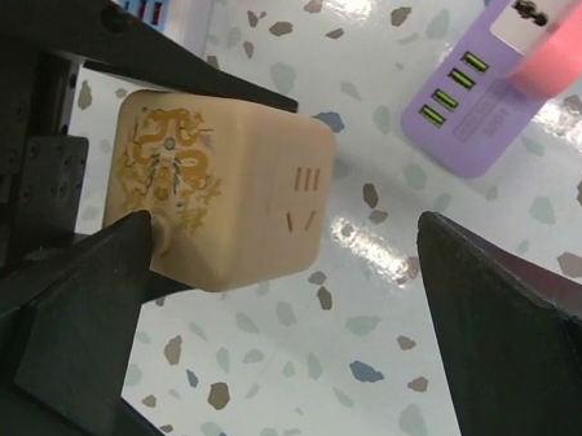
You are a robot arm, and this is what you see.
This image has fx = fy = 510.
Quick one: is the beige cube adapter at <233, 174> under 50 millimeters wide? Nope.
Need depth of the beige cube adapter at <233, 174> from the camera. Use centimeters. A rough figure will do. Roughly 14 centimeters from the viewpoint.
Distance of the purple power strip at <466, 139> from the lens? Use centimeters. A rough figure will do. Roughly 24 centimeters.
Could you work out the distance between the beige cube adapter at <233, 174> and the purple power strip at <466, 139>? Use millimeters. Best guess: 141 millimeters.
